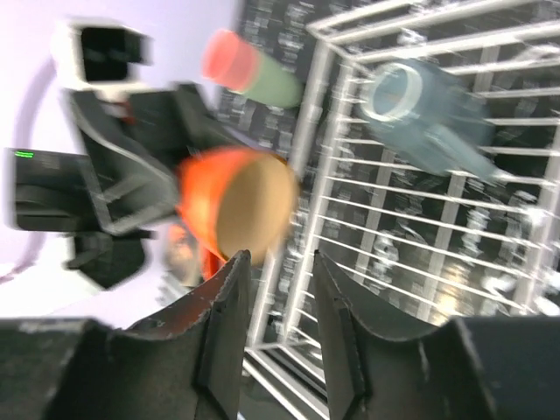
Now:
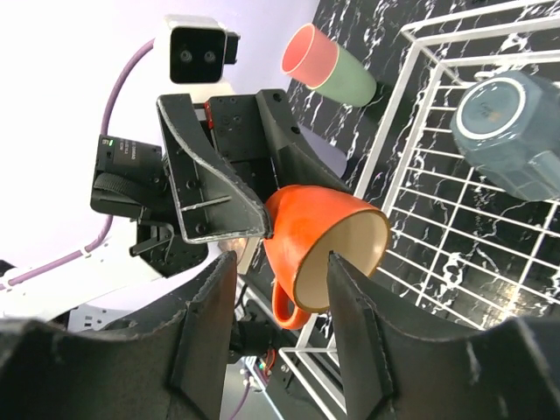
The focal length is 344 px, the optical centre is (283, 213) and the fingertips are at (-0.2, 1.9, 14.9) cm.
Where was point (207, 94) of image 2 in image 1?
[122, 92]
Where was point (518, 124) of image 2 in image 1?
[416, 104]
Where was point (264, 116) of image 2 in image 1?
[180, 108]
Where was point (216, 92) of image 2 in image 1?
[131, 90]
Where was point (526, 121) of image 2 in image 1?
[423, 100]
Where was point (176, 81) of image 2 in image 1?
[87, 80]
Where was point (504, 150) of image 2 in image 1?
[409, 128]
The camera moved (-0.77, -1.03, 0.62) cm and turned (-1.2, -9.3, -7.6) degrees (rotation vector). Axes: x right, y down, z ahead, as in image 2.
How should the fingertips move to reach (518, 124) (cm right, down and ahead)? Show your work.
In image 1: (416, 104)
Lens distortion: small, but there's too little parallax to triangulate reliably
Depth by eye ≈ 23.3 cm
Right of the camera ≈ 16.2 cm
Down from the camera ≈ -6.1 cm
Offset = (right, down, depth) − fingertips = (16.2, -6.1, 23.3) − (-0.2, 1.9, 14.9) = (16.4, -8.0, 8.4) cm
If I closed now, would that point be between the fingertips? no
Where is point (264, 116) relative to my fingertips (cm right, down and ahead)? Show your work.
In image 1: (180, 108)
Lens distortion: too large to triangulate
Depth by eye ≈ 25.9 cm
Right of the camera = (x − centre x) × depth ÷ focal length = (264 − 283) × 25.9 ÷ 344 = -1.4 cm
Down from the camera = (y − centre y) × depth ÷ focal length = (116 − 213) × 25.9 ÷ 344 = -7.3 cm
Offset = (right, down, depth) − fingertips = (-1.4, -7.3, 25.9) − (-0.2, 1.9, 14.9) = (-1.2, -9.2, 11.0) cm
If I closed now, would that point be between the fingertips? no
